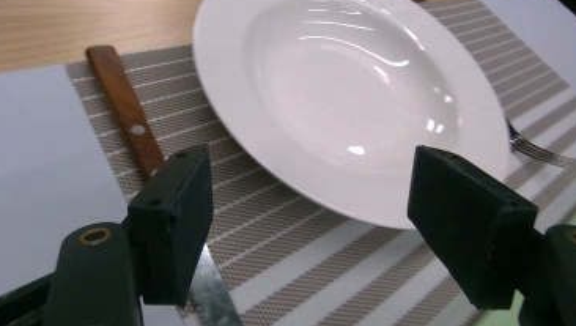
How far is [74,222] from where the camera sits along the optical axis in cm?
15.2

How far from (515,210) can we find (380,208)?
100mm

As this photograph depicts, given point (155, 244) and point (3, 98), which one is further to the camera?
point (3, 98)

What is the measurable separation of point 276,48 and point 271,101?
4.7cm

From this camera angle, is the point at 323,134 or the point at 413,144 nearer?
the point at 323,134

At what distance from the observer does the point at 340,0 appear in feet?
0.869

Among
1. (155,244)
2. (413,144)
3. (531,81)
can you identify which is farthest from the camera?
(531,81)

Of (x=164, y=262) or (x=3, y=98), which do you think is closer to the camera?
(x=164, y=262)

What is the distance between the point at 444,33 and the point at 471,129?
0.089 meters

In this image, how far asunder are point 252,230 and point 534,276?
12.8 centimetres

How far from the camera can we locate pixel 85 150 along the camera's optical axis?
17.1 cm

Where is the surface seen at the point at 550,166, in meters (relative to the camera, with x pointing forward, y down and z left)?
(0.293, 0.003, -0.221)

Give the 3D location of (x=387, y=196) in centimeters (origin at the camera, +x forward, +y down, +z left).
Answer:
(18.1, 1.7, -5.2)

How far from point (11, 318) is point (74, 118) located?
0.474 ft

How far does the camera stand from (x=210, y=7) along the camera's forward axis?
0.665 feet

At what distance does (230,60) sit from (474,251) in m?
0.156

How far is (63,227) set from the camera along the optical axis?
15.0 centimetres

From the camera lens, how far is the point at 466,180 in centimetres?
8.2

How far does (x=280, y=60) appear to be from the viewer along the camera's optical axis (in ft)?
0.768

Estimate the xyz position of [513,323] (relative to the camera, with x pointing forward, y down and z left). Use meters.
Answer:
(0.197, 0.092, -0.129)

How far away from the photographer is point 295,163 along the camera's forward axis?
0.170 metres

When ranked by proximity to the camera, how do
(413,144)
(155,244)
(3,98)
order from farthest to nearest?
(413,144) > (3,98) > (155,244)

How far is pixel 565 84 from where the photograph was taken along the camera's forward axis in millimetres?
378
